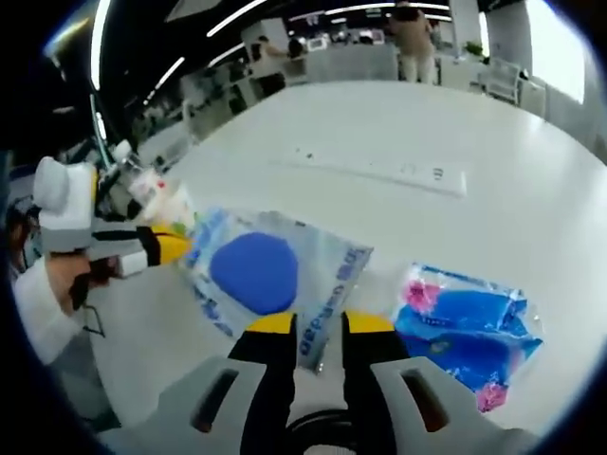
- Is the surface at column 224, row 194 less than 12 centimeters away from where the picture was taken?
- no
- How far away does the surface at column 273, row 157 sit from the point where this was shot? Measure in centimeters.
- Around 34.0 centimeters.
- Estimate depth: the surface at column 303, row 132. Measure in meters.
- The depth is 0.383 meters.
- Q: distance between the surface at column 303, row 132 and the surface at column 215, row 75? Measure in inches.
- 179.2 inches
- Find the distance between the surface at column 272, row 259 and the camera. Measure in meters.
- 0.174 meters or so.
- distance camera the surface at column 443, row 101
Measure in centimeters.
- The camera is 38.3 centimeters from the surface at column 443, row 101.
